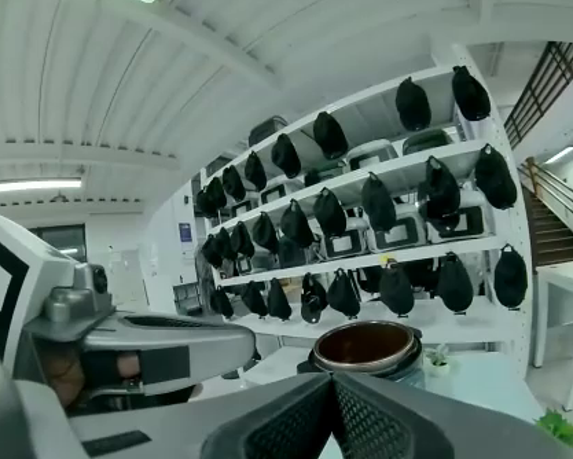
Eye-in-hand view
> Identify the one closer to the camera: point [504, 287] or point [250, 230].
[1] point [250, 230] [2] point [504, 287]
2
> Identify the one closer to the camera: point [478, 312] or point [433, 133].
[1] point [433, 133] [2] point [478, 312]
2
> Identify the one closer to the camera: point [197, 237] or point [352, 91].
[1] point [197, 237] [2] point [352, 91]
2
